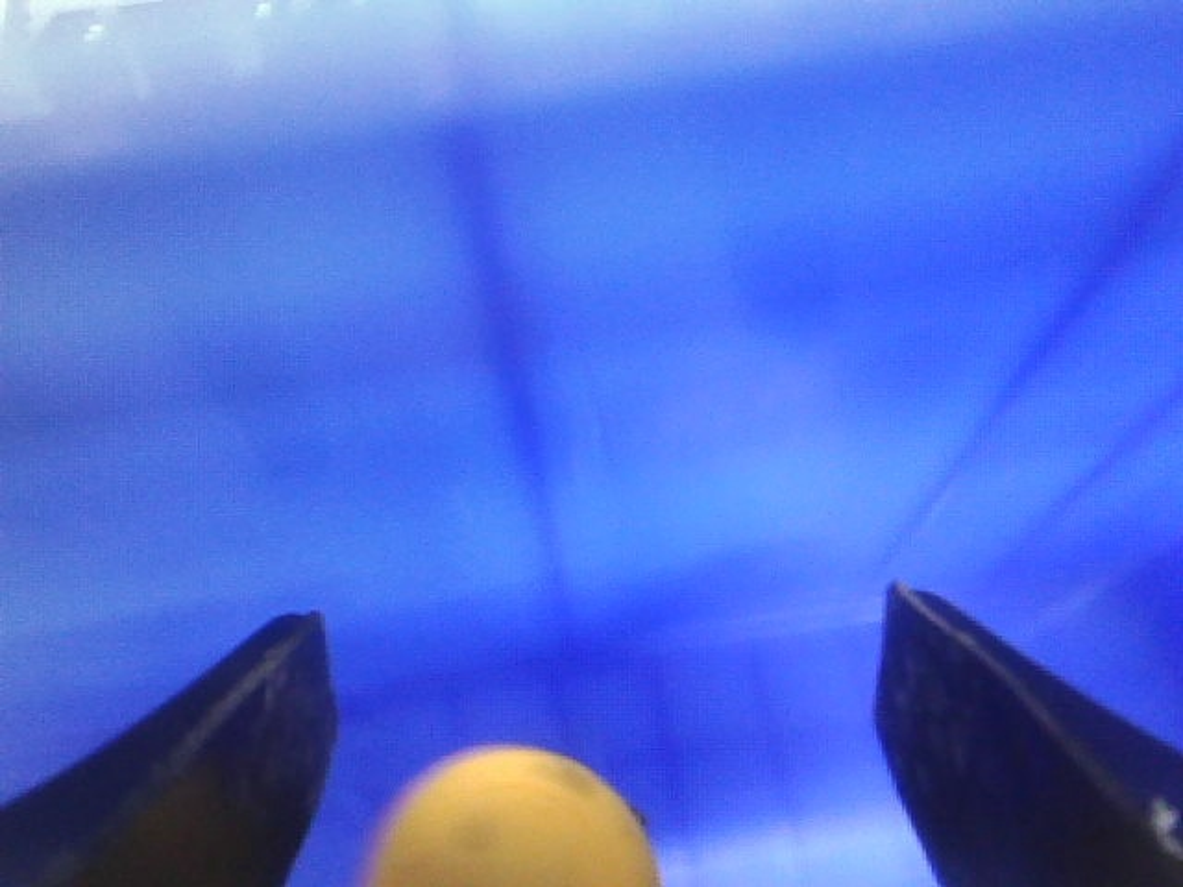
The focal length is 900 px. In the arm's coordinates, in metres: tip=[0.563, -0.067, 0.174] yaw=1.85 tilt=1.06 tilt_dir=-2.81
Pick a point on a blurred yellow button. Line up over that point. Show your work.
Blurred yellow button: pixel (514, 821)
Going straight down, the gripper lands at: (651, 869)
Gap right in the image ≈ -0.015 m
Gap up in the image ≈ -0.012 m (measured in the arm's xy plane; from this camera angle, the point appears above the landing spot)
Image right, in the arm's axes = (cos(yaw), sin(yaw)) = (cos(1.85), sin(1.85)) = (-0.276, 0.961)
Image up, in the arm's axes = (-sin(yaw), cos(yaw)) = (-0.961, -0.276)
Move = gap right · image right + gap up · image up = -0.015 · (-0.276, 0.961) + (-0.012) · (-0.961, -0.276) = (0.016, -0.011) m
Target = tip + move = (0.563, -0.067) + (0.016, -0.011) = (0.579, -0.078) m
Distance to move = √(0.016² + (-0.011)²) = 0.019 m
Lined up before the move (within 0.02 m)? 0.019 < 0.02, so yes
